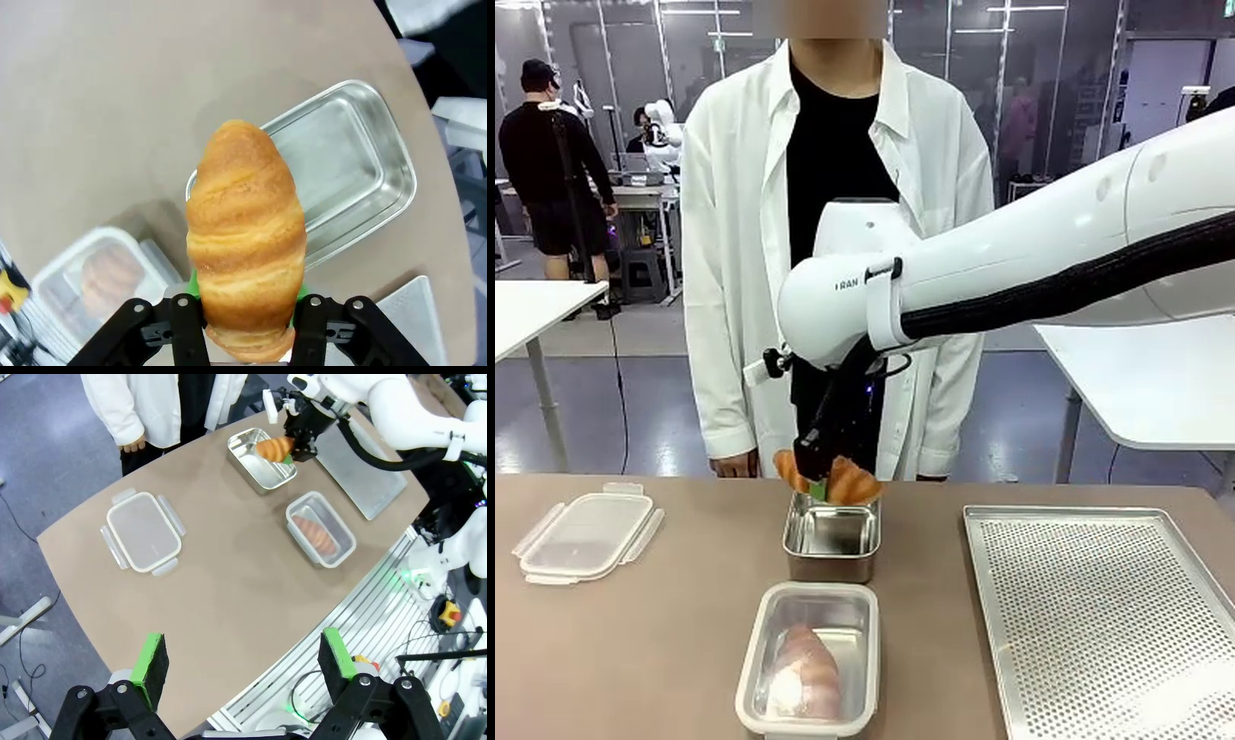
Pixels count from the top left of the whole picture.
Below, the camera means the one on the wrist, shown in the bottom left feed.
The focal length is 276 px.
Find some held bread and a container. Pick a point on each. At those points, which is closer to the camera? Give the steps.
Held bread: pixel (273, 449), depth: about 56.5 cm
Container: pixel (259, 467), depth: about 74.5 cm
Compare the depths: 56.5 < 74.5
Closer to the camera: held bread
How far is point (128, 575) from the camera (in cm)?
59.5
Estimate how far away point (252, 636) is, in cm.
62.1
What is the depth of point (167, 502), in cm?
65.9
